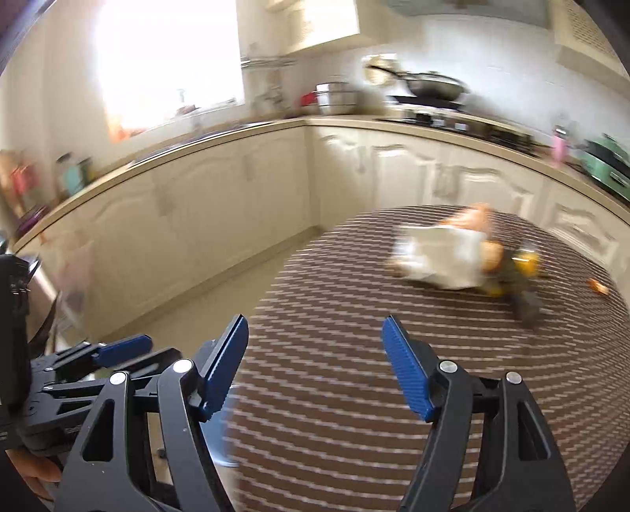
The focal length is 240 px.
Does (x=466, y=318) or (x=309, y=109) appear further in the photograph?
(x=309, y=109)

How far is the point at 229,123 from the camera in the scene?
1.451 metres

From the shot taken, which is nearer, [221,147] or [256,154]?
[221,147]

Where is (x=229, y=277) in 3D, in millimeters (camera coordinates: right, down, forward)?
(-483, 119, 1338)

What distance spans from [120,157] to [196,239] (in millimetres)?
817

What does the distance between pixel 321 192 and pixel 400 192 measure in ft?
1.825

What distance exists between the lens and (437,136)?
0.736 metres

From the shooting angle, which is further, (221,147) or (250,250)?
(250,250)

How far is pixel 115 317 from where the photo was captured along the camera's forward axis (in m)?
0.921

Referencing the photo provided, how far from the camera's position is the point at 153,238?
0.955 meters

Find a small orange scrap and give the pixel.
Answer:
(599, 290)

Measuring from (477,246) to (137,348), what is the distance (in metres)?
0.330

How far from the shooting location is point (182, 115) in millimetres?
1208

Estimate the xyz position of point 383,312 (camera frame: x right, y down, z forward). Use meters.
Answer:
(0.066, 0.052, 0.221)

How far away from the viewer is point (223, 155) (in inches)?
40.24

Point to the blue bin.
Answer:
(219, 437)

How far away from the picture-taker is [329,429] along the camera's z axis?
13.8 centimetres

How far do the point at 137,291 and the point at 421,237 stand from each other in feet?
4.129

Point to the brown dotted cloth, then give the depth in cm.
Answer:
[354,315], 22.1 cm

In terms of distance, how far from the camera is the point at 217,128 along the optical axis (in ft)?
4.647
